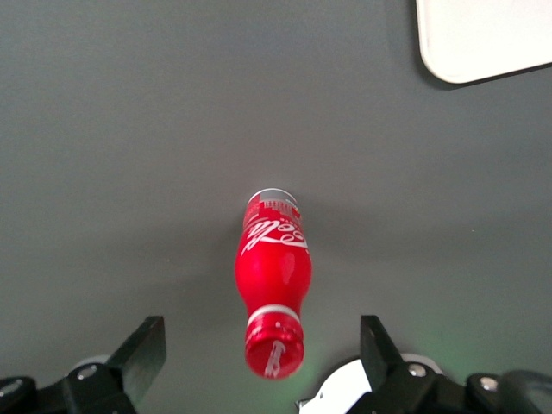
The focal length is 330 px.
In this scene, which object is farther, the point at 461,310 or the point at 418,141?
the point at 461,310

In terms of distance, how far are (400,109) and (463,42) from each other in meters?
0.07

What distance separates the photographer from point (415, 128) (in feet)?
0.97

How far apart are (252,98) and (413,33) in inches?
5.63

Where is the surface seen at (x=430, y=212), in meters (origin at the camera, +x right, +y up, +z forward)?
(0.148, -0.005, 0.325)

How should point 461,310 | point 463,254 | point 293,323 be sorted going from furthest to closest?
point 461,310
point 463,254
point 293,323

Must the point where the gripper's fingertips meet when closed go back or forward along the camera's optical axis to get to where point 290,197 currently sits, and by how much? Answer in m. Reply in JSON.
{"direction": "forward", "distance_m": 0.154}

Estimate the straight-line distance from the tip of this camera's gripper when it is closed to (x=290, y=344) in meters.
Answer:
0.02

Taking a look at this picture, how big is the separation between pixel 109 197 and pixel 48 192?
56mm

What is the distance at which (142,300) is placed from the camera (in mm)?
346

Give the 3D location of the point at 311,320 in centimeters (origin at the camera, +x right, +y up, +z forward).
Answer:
(3.5, -12.3, 36.2)

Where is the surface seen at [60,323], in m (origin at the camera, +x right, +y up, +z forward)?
(-0.234, -0.124, 0.352)

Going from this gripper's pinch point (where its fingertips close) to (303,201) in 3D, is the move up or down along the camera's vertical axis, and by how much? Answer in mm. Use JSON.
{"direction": "up", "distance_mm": 59}

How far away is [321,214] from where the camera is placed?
321 mm

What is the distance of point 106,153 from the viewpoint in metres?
0.29

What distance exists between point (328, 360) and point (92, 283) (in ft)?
0.88

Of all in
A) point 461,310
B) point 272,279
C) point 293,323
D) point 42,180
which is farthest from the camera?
point 461,310

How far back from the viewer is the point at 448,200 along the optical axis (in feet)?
1.05

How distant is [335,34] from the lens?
0.27 metres

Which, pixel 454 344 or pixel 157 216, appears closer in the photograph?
pixel 157 216

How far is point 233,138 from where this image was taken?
0.29 metres

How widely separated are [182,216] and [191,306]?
0.336 ft

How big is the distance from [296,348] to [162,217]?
0.21 m

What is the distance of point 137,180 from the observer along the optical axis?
304mm

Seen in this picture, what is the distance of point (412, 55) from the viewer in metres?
0.28

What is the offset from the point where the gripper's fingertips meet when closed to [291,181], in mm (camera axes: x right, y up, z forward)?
(20, 77, 154)
